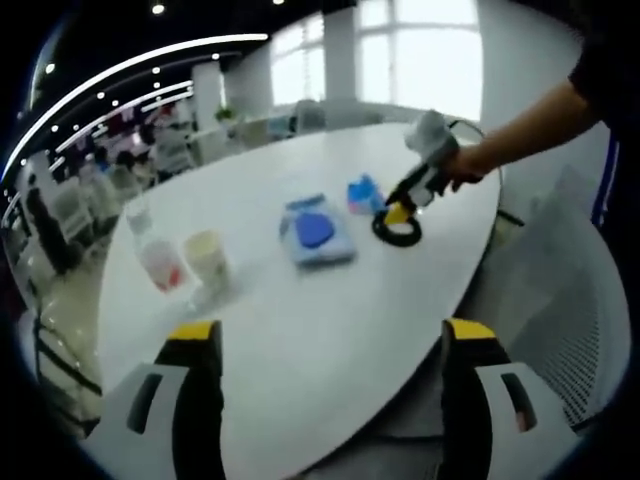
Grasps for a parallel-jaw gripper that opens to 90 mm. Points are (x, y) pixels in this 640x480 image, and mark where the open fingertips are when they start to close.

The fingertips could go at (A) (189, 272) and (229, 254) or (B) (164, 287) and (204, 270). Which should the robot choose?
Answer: A

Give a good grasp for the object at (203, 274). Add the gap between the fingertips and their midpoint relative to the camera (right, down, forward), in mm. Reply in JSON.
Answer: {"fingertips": [[186, 269], [229, 246]], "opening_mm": 84, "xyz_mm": [-194, 37, 301]}

